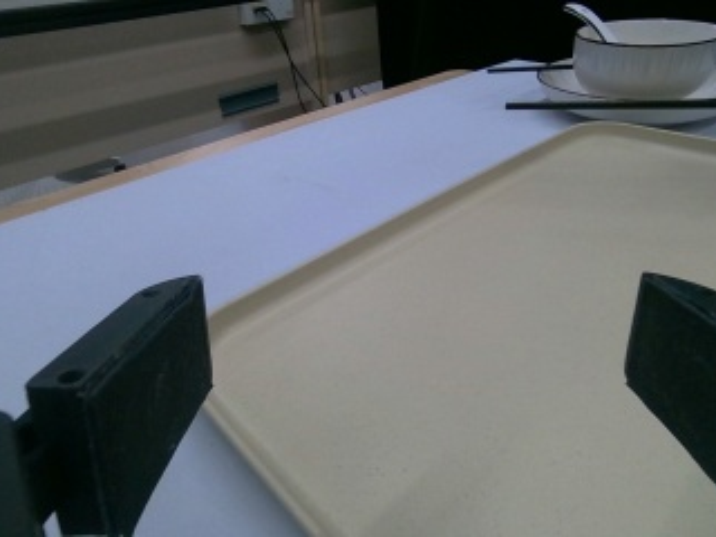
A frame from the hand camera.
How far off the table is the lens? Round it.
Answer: 15 cm
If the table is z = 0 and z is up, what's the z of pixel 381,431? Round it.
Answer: 0 cm
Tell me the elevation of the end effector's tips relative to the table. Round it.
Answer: 8 cm
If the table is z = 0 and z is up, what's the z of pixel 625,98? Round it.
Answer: 3 cm
